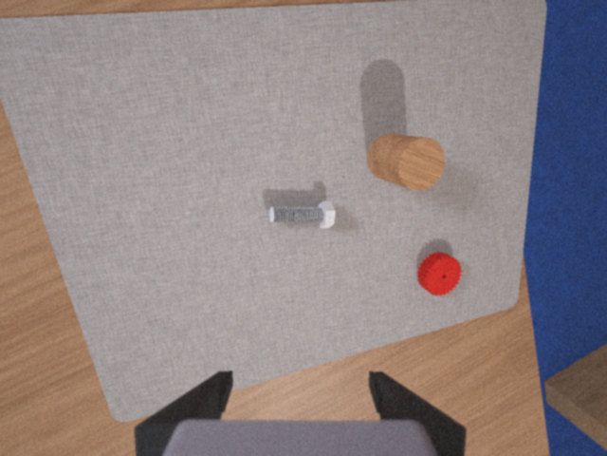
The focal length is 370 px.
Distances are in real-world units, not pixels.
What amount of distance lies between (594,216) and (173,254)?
209.0cm

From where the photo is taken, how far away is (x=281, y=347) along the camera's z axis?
0.43 metres

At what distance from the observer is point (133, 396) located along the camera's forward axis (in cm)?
39.5

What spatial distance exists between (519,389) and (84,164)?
0.67 m

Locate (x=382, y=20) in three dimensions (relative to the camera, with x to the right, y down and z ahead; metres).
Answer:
(0.077, -0.201, 0.359)

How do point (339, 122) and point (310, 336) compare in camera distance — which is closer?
point (339, 122)

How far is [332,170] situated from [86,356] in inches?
12.26

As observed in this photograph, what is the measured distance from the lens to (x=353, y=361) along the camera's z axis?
473 mm

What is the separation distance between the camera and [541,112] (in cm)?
152.0

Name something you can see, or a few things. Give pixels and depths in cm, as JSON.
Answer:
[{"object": "cylinder", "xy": [407, 161], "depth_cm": 33.7}, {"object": "gear", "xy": [439, 274], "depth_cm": 44.7}, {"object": "bolt", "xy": [305, 214], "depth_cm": 37.2}]

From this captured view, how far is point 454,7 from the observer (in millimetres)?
377

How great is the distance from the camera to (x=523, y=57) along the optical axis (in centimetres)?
41.7

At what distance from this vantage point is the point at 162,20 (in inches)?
12.07

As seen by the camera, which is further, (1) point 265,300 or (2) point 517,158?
(2) point 517,158

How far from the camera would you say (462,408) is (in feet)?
1.84

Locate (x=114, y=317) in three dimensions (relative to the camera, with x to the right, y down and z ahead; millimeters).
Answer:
(-187, 88, 365)

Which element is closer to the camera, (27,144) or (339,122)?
(27,144)

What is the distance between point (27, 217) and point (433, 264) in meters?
0.42
